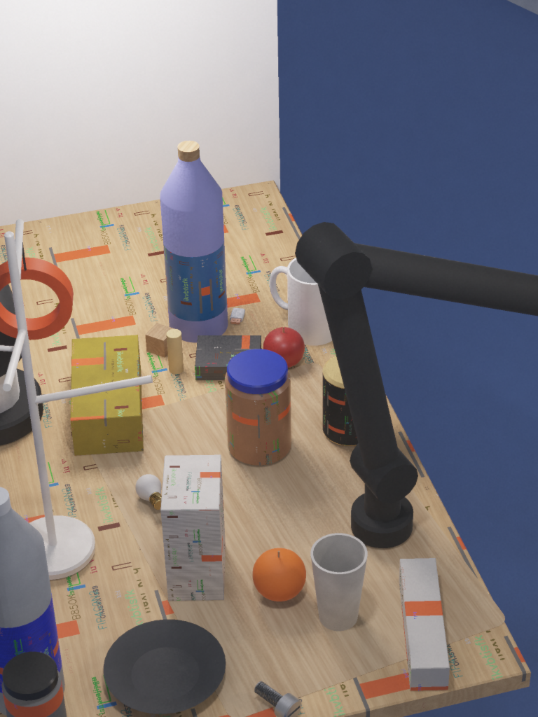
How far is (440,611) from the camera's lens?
77.44 inches

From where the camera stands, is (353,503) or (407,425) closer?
(353,503)

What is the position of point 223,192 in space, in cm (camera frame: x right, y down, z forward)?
(-7.6, -27.6, 275.3)

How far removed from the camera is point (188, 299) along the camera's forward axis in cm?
239.2

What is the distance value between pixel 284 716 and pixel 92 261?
967 millimetres

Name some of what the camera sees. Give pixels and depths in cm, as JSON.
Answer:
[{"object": "bottle", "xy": [194, 247], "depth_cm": 233.4}, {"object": "bulb", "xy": [150, 489], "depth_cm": 215.8}]

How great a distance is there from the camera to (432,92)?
4855 millimetres

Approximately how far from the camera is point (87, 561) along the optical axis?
2089 millimetres

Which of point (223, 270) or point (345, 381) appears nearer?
point (345, 381)

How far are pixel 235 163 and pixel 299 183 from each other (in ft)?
5.788

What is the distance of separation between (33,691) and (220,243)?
81.9cm

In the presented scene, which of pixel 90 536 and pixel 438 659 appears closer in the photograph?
pixel 438 659

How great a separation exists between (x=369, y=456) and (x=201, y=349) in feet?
1.465

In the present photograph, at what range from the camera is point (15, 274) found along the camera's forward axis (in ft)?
6.014

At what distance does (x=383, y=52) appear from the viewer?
504.8 cm

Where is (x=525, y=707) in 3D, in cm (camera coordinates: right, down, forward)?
(47.9, 65.1, 308.5)

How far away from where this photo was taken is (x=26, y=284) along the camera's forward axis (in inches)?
100.90

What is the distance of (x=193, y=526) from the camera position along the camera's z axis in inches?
77.20
